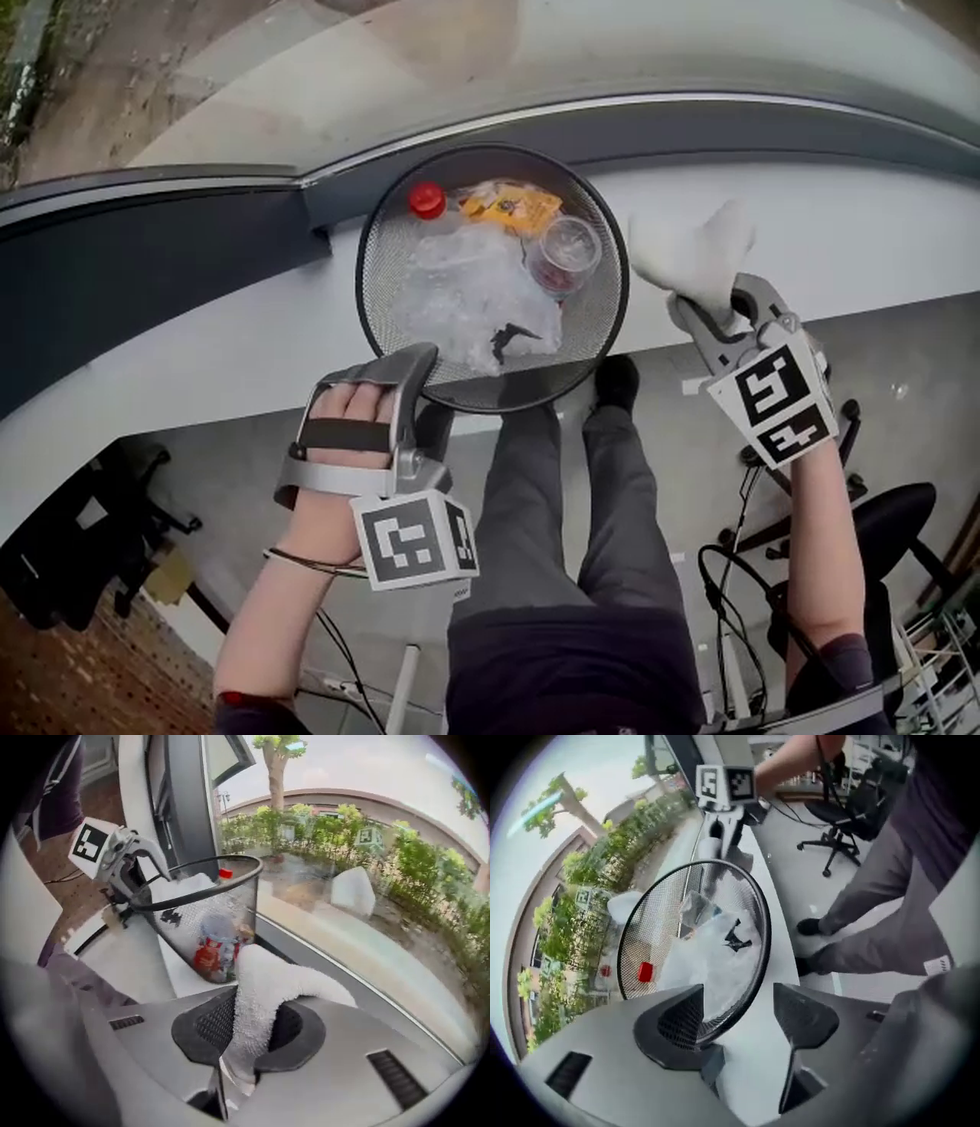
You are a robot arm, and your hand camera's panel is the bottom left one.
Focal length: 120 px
The picture puts the point at 181,971 at a depth of three hundred twenty millimetres.
The point at 148,982 and the point at 184,963 differ in depth, and the closer of them is the point at 184,963.
The distance between the lens and the point at 198,981 is two hundred ninety-one millimetres.
The Euclidean distance from the point at 227,886 to the point at 181,971 measures three hundred twenty-one millimetres.
The point at 164,912 and the point at 170,958 sit about three hundred eighteen millimetres from each other.
The point at 184,963 and the point at 198,981 are eighty-seven millimetres apart.
